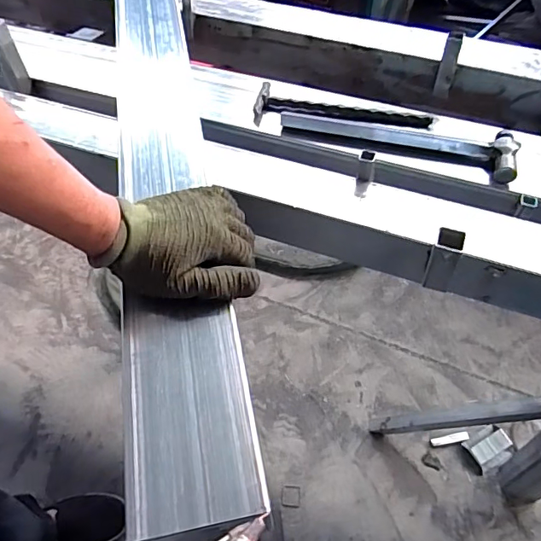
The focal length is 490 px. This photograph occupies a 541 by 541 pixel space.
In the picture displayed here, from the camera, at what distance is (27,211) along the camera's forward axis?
364mm

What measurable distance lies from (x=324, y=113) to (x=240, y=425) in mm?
552

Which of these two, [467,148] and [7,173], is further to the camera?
[467,148]

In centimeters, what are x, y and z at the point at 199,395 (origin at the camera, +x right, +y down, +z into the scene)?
(-5.6, 9.9, 38.5)

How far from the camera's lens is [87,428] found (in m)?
1.19

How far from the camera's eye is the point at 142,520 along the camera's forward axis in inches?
13.16

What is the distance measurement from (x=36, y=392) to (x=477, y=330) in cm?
116.9

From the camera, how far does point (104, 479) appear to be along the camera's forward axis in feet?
3.63

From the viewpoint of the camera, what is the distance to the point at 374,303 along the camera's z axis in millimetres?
1375

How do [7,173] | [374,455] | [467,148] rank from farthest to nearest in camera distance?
[374,455] > [467,148] > [7,173]

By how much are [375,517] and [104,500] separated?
592 mm

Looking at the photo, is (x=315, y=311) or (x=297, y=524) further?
(x=315, y=311)

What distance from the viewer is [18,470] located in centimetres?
113.8

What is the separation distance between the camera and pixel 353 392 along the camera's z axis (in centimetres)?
122.7

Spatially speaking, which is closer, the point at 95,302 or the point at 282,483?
the point at 282,483

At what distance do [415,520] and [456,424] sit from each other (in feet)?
0.78

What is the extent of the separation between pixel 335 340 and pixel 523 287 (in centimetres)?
77.6

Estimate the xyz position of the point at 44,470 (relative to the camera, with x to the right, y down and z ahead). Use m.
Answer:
(-0.523, 0.464, 1.129)

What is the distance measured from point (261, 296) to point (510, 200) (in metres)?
0.84

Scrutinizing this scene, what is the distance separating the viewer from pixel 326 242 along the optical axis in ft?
2.10

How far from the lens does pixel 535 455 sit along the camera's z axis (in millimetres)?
923

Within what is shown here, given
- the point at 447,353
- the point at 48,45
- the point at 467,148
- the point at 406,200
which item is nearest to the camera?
the point at 406,200

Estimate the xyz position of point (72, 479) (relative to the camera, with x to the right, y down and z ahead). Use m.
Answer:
(-0.450, 0.478, 1.110)
